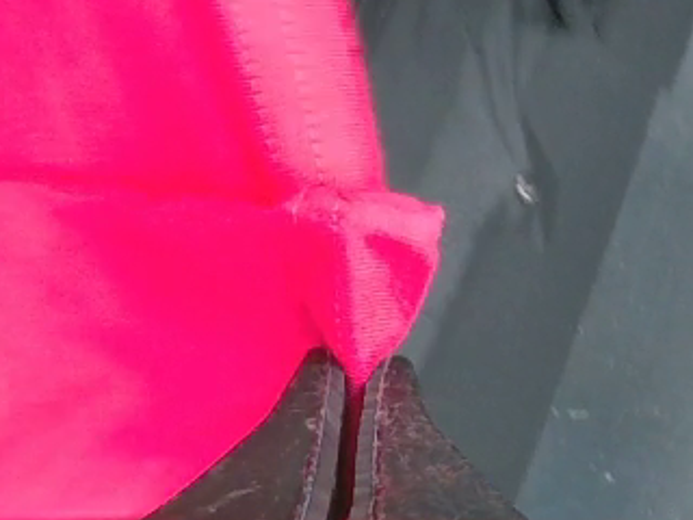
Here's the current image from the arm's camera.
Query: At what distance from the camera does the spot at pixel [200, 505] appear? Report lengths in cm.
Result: Approximately 8.2 cm.
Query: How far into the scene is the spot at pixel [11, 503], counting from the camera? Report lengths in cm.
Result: It's about 21.7 cm away.
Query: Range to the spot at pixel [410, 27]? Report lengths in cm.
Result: Maybe 29.5 cm.
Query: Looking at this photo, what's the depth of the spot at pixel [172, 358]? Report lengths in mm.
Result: About 202 mm.
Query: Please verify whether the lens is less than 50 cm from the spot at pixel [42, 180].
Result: yes
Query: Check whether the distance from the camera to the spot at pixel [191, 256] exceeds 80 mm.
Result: yes
